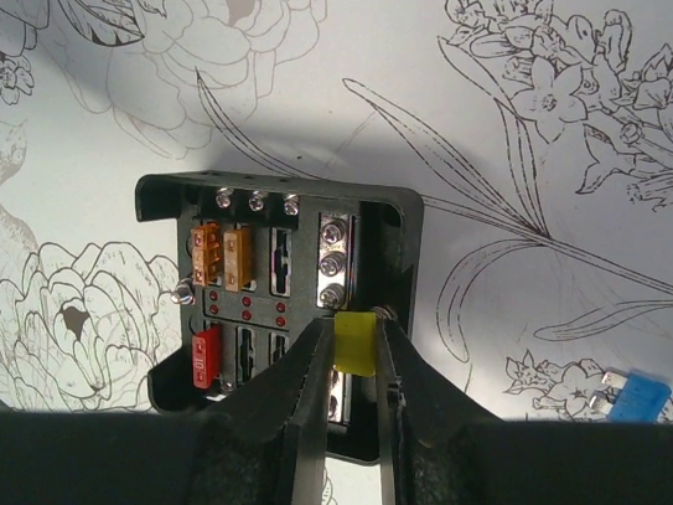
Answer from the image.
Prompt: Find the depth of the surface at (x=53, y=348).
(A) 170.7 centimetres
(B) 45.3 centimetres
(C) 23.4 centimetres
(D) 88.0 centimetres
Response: C

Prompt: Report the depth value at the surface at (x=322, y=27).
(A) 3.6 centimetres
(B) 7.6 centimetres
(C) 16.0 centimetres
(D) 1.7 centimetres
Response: C

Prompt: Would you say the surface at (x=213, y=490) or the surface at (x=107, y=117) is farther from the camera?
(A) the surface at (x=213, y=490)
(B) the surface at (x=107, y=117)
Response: B

